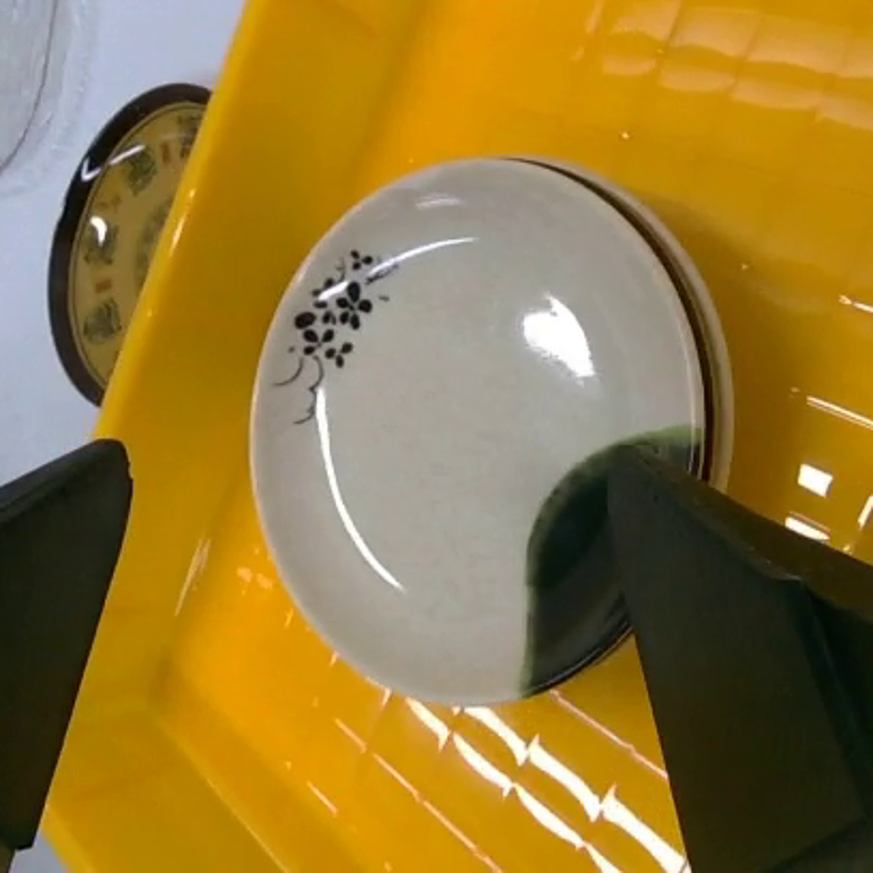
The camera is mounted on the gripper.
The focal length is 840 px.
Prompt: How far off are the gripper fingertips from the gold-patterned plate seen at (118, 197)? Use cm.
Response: The gap is 31 cm.

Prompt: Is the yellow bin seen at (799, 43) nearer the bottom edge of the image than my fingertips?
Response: No.

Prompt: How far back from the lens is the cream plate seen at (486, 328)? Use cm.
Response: The depth is 24 cm.

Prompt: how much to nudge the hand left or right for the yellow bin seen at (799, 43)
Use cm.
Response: 12 cm to the right, roughly.

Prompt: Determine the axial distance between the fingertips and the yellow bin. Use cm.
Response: Around 13 cm to go.

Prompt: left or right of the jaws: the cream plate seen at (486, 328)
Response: That's right.

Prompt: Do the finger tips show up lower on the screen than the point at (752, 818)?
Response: No.

